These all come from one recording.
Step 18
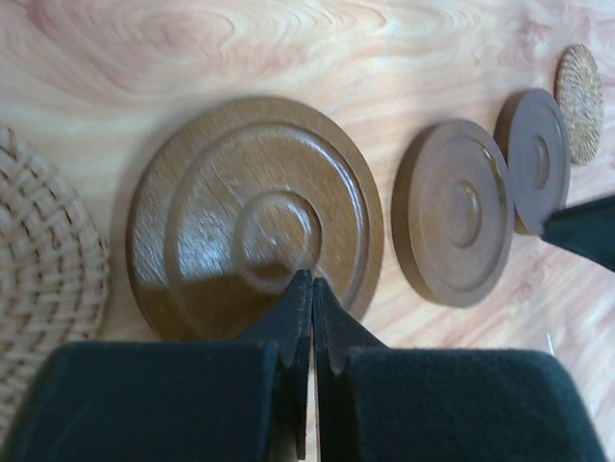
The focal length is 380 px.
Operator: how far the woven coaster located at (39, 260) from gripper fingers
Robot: around 89 mm
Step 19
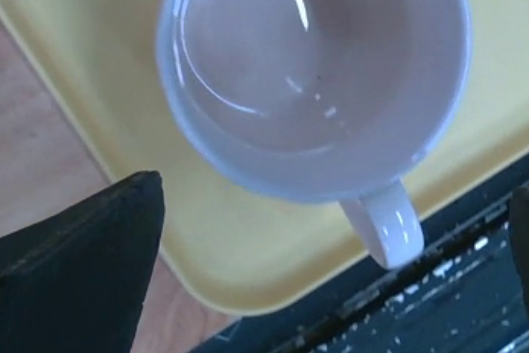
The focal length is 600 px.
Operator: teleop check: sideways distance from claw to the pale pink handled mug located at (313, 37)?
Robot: left 11 mm
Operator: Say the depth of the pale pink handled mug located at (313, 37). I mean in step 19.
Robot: around 246 mm
